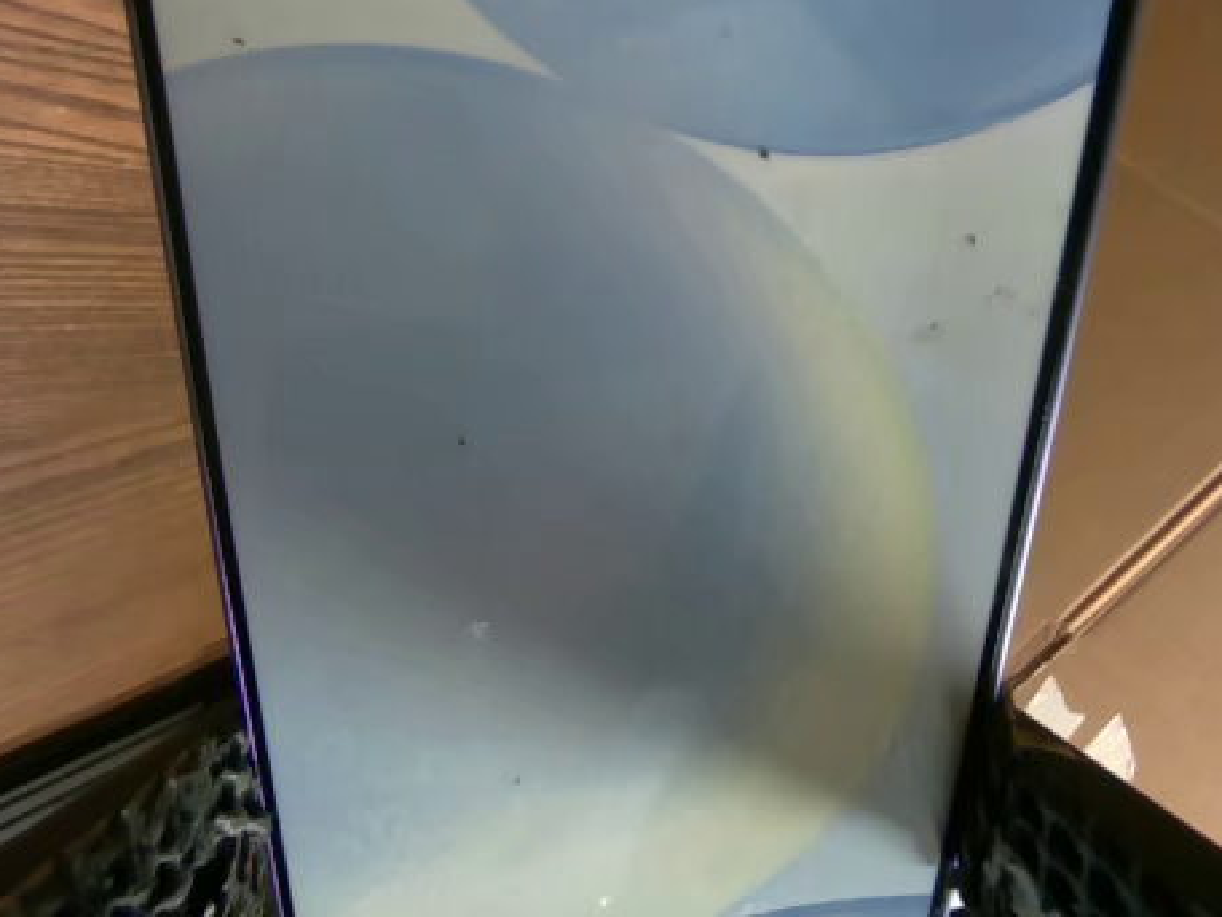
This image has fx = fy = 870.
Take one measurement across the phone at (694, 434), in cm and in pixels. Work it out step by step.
Real span ≈ 7.5 cm
Edges: (199, 434), (1049, 434)
Span in the image = 1049 - 199 = 850 px
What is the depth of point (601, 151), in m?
0.07
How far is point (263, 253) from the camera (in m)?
0.07
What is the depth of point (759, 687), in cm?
8.5
